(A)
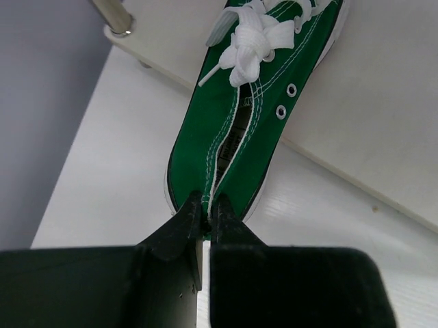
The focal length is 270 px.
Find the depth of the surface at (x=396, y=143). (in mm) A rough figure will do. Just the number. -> 215
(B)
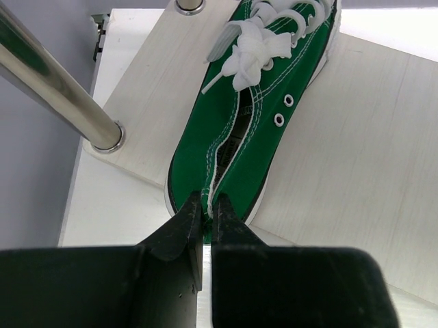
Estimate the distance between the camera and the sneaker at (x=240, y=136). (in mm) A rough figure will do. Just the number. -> 155
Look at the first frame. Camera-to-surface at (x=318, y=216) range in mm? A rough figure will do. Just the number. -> 274
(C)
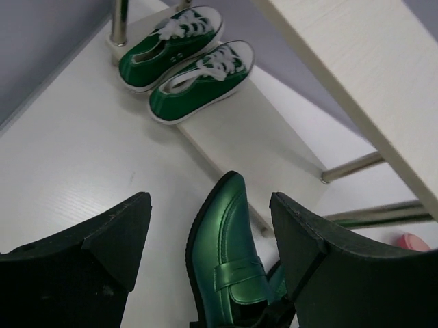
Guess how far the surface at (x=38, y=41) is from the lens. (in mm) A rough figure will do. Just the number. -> 445
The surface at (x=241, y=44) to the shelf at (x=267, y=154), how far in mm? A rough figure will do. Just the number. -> 224
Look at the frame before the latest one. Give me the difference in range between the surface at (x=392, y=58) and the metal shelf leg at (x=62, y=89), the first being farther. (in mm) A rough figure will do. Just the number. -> 86
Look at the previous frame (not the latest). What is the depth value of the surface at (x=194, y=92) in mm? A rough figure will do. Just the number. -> 237
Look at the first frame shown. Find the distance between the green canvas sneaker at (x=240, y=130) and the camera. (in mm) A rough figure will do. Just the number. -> 153
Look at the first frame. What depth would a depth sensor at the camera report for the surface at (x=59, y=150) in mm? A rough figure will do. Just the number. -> 353
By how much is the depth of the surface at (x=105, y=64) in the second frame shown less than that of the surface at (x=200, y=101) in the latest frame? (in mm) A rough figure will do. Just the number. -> 138
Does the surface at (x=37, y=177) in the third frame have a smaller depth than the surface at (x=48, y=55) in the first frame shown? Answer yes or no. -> No
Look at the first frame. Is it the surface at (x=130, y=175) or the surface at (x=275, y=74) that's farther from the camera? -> surface at (x=130, y=175)
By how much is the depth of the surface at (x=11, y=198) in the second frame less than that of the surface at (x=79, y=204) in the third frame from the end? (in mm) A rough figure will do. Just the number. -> 79
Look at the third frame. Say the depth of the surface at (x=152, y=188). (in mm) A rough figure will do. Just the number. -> 489
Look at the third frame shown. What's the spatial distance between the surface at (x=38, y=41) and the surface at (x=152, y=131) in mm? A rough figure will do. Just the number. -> 236
